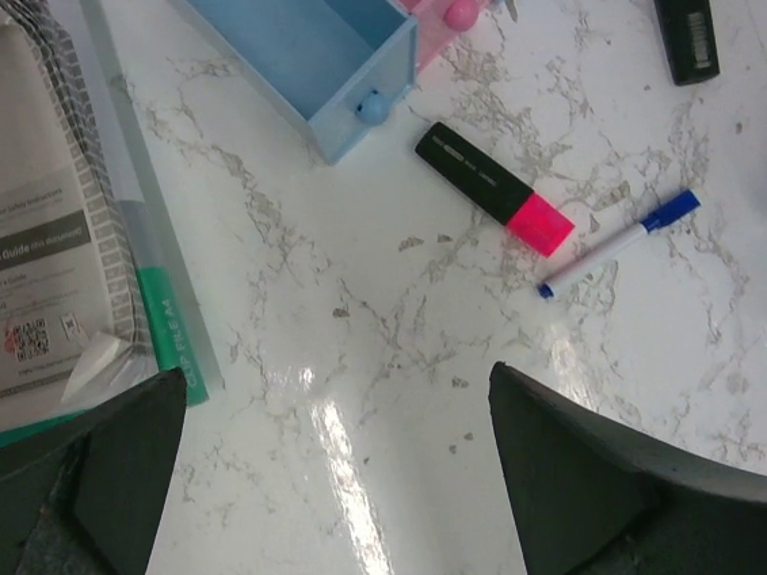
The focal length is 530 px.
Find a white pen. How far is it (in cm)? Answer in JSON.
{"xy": [687, 202], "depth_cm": 31.0}
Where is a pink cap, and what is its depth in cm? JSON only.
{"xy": [540, 224], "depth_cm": 31.2}
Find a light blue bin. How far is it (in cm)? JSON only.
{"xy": [325, 50], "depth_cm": 33.9}
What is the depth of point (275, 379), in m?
0.339
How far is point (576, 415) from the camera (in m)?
0.104
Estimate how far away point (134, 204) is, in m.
0.313
